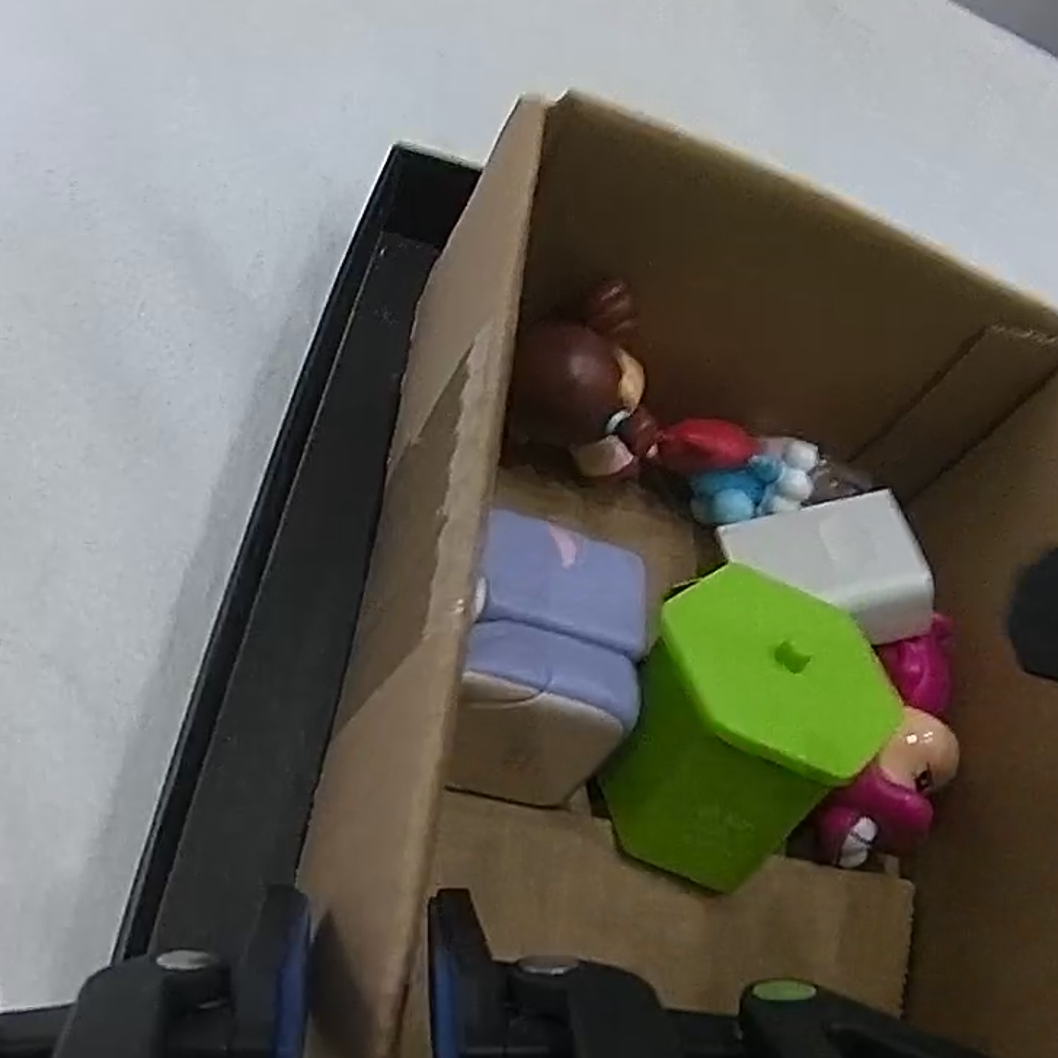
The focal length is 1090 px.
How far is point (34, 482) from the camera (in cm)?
25.0
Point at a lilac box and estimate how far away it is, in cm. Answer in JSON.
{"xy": [556, 617], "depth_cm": 20.1}
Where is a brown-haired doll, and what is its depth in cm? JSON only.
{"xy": [585, 384], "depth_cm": 23.2}
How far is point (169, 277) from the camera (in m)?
0.28
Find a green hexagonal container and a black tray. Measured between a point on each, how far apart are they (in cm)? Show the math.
Green hexagonal container: at (753, 734), depth ≈ 18.8 cm
Black tray: at (272, 588), depth ≈ 24.4 cm
Gap across the image ≈ 9.6 cm
Depth gap = 24.4 − 18.8 = 5.6 cm
Distance = √(gap across the image² + depth gap²) = √(9.6² + 5.6²) = 11.1 cm
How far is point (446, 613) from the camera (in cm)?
14.3
